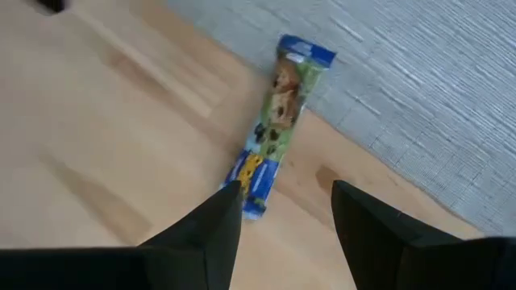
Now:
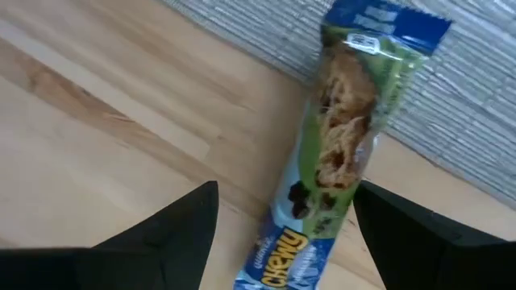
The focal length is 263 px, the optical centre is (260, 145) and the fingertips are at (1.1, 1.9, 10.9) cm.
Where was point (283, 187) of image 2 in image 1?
[252, 128]
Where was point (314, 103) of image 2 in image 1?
[270, 83]
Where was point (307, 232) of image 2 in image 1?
[263, 153]
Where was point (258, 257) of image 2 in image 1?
[233, 172]
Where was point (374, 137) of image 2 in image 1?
[300, 103]
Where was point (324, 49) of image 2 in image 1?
[277, 59]
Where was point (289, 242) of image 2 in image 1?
[252, 160]
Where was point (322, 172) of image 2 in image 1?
[272, 117]
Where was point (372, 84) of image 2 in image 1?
[298, 76]
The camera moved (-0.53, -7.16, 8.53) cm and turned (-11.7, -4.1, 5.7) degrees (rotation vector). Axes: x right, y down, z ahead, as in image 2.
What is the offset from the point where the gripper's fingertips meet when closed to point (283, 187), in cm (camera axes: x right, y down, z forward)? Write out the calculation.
Same point in image 1: (252, 128)
Lens distortion: small
Without the rotation = (252, 128) rotated by (11.7, 4.1, -5.7) degrees = (266, 73)
Parallax in y = 73 − 187 = -114 px
Pixels from centre = 73 − 145 = -72 px
Depth = (focal length × move down − pixels from centre × move ahead) ÷ parallax = (263 × (-7.16) − (-72) × 8.53) ÷ (-114) = (-1883.08 − (-614.16)) ÷ (-114) = -1268.92 ÷ (-114) = 11.1 cm
Right of the camera = (x − centre x) × depth ÷ focal length = (283 − 260) × 11.1 ÷ 263 = 1.0 cm
Down from the camera = (y − centre y) × depth ÷ focal length = (187 − 145) × 11.1 ÷ 263 = 1.8 cm
From the fingertips = (right, down, depth) − fingertips = (1.0, 1.8, 11.1) − (1.1, 1.9, 10.9) = (-0.1, -0.1, 0.2) cm
Is that point where the fingertips would close? yes
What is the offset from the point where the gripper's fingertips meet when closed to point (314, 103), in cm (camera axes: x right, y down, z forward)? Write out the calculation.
Same point in image 1: (270, 83)
Lens distortion: small
Without the rotation = (270, 83) rotated by (11.7, 4.1, -5.7) degrees = (281, 20)
Parallax in y = 20 − 103 = -83 px
Pixels from centre = 20 − 145 = -125 px
Depth = (focal length × move down − pixels from centre × move ahead) ÷ parallax = (263 × (-7.16) − (-125) × 8.53) ÷ (-83) = (-1883.08 − (-1066.25)) ÷ (-83) = -816.83 ÷ (-83) = 9.8 cm
Right of the camera = (x − centre x) × depth ÷ focal length = (314 − 260) × 9.8 ÷ 263 = 2.0 cm
Down from the camera = (y − centre y) × depth ÷ focal length = (103 − 145) × 9.8 ÷ 263 = -1.6 cm
From the fingertips = (right, down, depth) − fingertips = (2.0, -1.6, 9.8) − (1.1, 1.9, 10.9) = (0.9, -3.5, -1.1) cm
Is that point where the fingertips would close? no
